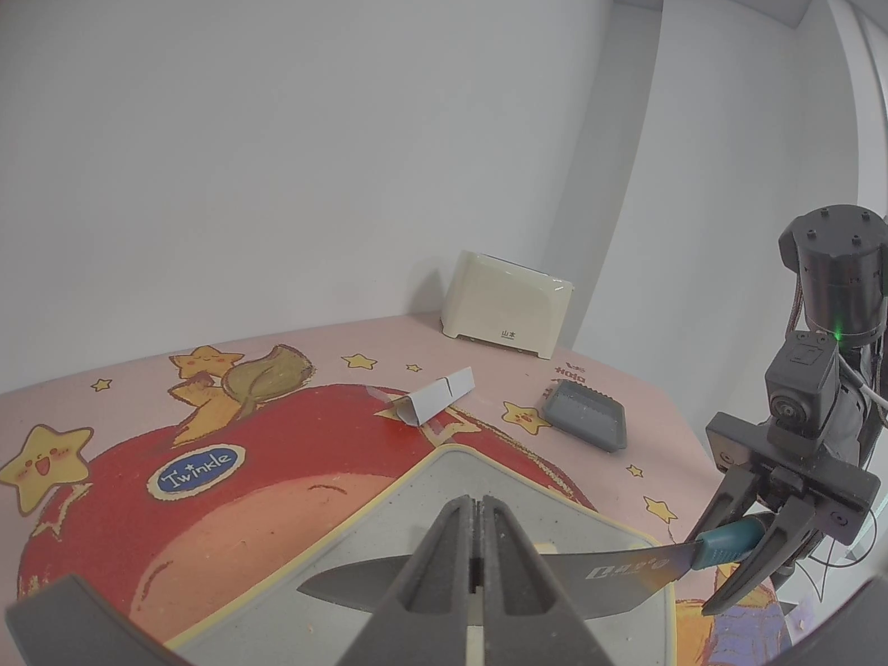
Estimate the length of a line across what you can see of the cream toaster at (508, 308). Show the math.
True size ≈ 22.9 cm
Opposite edges: (448, 290), (562, 325)
Size in pixels = √((562 - 448)² + (325 - 290)²) = 119 px
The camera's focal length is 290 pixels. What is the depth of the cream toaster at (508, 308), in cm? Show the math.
Distance from the camera = focal length × true size / size in pixels = 290 × 22.9 / 119 = 55.8 cm
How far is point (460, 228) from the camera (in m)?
0.648
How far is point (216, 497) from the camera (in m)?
0.121
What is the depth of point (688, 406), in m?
1.237
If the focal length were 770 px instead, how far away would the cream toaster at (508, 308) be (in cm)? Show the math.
Distance from the camera = focal length × true size / size in pixels = 770 × 22.9 / 119 = 148.2 cm
